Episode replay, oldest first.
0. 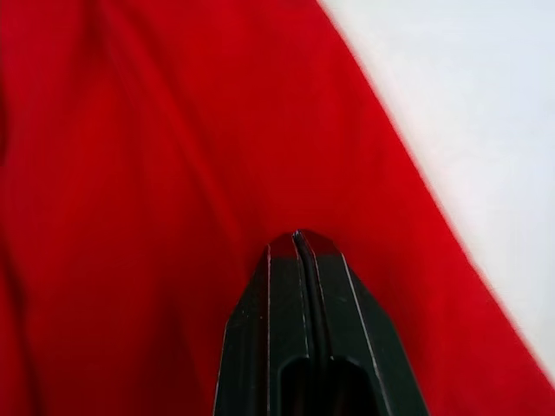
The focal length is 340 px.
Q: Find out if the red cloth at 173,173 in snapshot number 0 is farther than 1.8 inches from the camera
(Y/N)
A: Y
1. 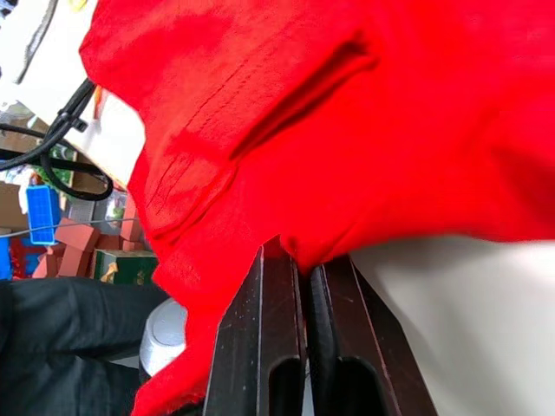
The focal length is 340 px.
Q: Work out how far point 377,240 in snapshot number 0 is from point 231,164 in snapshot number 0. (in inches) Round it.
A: That's roughly 2 inches.
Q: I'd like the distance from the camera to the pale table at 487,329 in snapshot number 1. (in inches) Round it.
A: I'd say 3 inches.
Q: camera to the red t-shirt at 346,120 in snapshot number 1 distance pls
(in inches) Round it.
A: It's 4 inches away.
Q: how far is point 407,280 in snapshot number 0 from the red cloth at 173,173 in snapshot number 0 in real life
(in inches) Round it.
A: Just about 3 inches.
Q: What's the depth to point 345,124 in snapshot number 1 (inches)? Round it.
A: Roughly 4 inches.
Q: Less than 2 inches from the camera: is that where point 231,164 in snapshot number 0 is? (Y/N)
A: N
